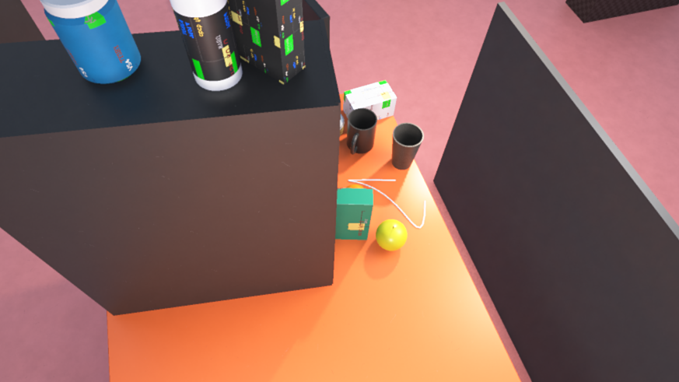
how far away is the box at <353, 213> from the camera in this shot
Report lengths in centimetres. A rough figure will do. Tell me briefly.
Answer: That's 98 centimeters.
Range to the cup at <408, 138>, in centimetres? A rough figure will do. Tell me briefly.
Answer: The depth is 118 centimeters.
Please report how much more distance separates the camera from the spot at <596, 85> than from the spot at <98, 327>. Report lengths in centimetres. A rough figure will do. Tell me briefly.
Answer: The spot at <596, 85> is 70 centimeters farther back.
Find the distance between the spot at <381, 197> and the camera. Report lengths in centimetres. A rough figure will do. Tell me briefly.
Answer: 115 centimeters from the camera.
